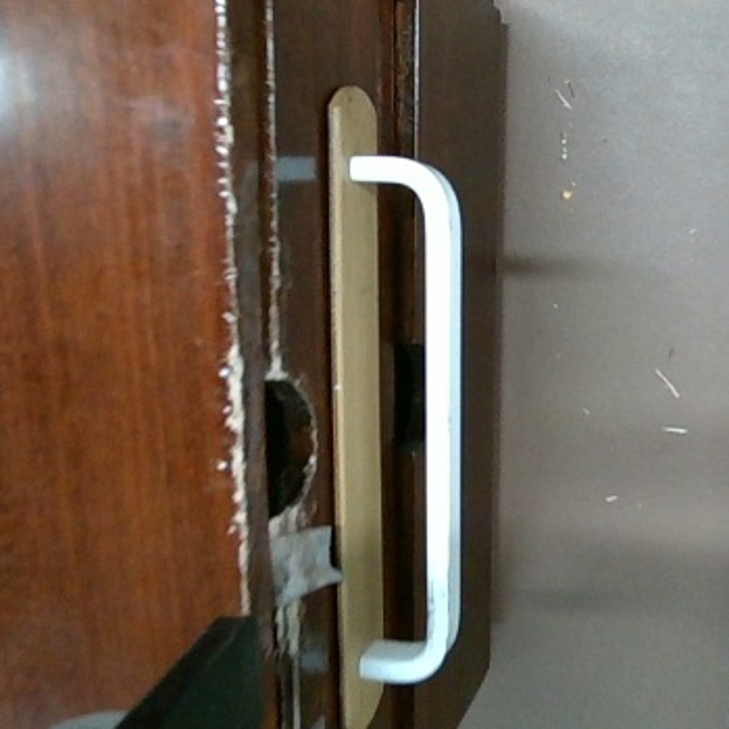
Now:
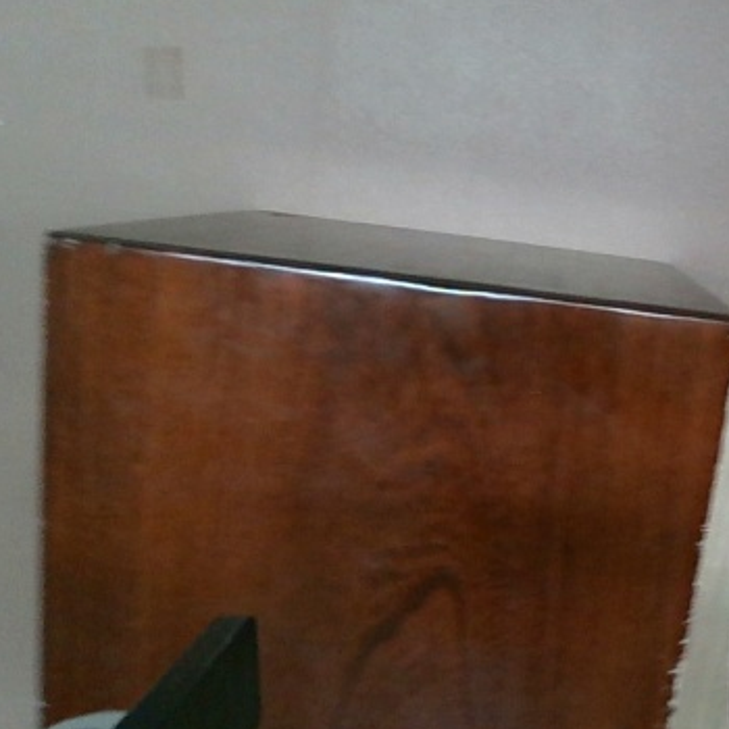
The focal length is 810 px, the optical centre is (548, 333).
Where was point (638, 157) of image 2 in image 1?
out of view
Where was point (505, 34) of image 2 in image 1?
out of view
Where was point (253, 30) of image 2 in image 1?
out of view
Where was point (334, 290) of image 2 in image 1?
out of view
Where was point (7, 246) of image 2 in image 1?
out of view
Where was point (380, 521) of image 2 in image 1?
out of view
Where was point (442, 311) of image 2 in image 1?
out of view
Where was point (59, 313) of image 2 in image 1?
out of view
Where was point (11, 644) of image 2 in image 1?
out of view
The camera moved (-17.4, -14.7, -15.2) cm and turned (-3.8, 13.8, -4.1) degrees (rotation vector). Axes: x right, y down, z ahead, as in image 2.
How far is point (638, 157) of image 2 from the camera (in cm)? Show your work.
Match in image 1: out of view, so can't triangulate
Depth ≈ 49.2 cm
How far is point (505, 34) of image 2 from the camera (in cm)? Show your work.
Match in image 1: out of view, so can't triangulate
Depth ≈ 47.9 cm
